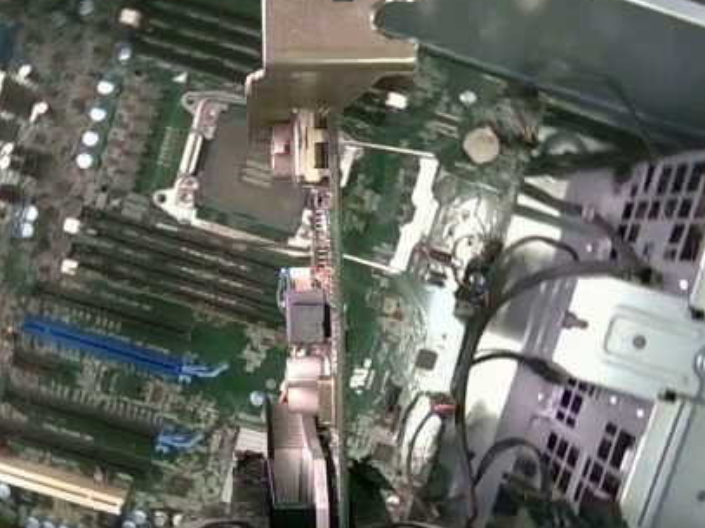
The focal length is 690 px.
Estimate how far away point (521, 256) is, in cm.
38.8
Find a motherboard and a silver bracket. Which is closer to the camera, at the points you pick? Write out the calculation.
Motherboard: pixel (113, 360), depth ≈ 38.2 cm
Silver bracket: pixel (631, 339), depth ≈ 30.6 cm
Compare the depths: 30.6 < 38.2
Answer: silver bracket
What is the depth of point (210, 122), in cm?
37.1
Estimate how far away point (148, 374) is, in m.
0.382
